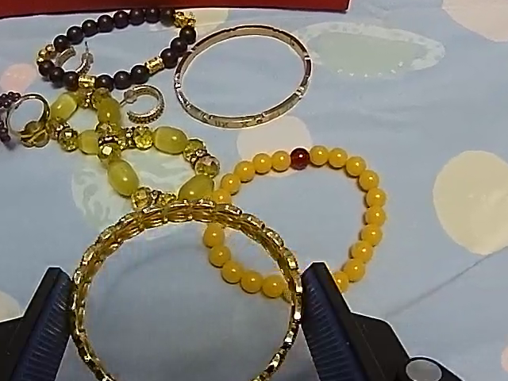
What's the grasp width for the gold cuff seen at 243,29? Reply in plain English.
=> I'd put it at 6.3 cm.
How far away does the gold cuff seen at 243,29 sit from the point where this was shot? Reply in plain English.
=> 22.7 cm from the camera.
